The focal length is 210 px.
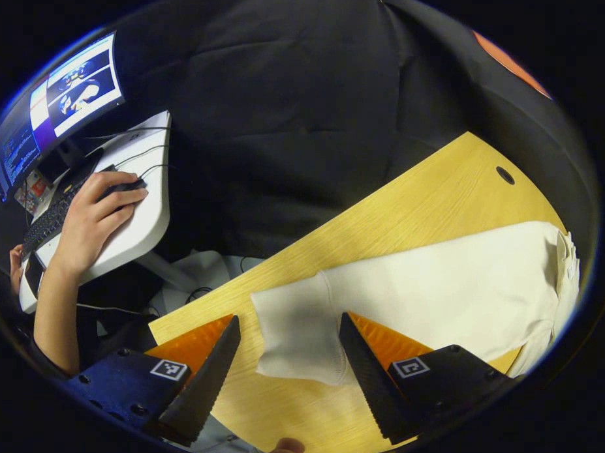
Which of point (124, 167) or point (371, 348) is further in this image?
point (124, 167)

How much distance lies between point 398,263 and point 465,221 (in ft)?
0.442

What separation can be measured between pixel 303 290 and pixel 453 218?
0.686 ft

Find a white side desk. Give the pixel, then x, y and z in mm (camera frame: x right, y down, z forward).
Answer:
(138, 221), at (-188, -8, 186)

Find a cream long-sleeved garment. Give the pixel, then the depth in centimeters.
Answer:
(464, 286), 15.7 centimeters

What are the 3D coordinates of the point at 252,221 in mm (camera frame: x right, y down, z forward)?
(-227, -24, 923)

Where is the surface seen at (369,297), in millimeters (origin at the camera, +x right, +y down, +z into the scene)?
(57, 68, 161)

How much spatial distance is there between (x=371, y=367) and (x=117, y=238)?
10.77 inches

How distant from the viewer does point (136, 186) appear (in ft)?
0.679

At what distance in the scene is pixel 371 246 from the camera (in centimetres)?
19.3

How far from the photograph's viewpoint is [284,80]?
44.5 centimetres

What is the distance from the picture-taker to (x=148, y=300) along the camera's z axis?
86.8 centimetres

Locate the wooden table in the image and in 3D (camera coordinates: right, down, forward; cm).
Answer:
[399,202], at (11.5, -3.3, 22.8)

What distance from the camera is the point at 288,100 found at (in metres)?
0.504

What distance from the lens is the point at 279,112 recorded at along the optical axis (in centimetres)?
53.5

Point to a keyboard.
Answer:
[47,221]

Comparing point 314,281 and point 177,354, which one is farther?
point 314,281

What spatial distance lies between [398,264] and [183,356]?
186mm

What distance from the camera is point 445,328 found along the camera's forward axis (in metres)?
0.137

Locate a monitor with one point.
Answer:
(53, 104)

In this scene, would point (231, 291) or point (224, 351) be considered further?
point (231, 291)

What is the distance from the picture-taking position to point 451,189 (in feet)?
0.811
